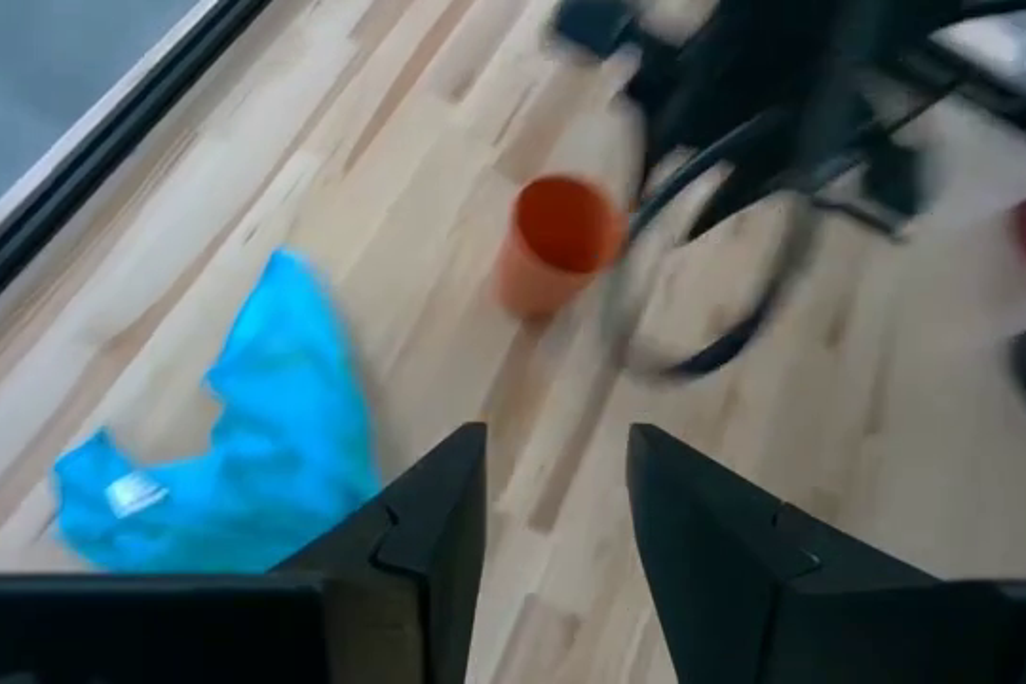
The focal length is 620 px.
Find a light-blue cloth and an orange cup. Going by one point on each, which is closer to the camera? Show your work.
Light-blue cloth: at (223, 512), depth ≈ 37.0 cm
Orange cup: at (559, 247), depth ≈ 48.0 cm
Compare the depths: 37.0 < 48.0
Answer: light-blue cloth
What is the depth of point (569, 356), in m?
0.492
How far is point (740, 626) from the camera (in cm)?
6.7
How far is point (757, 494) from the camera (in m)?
0.077
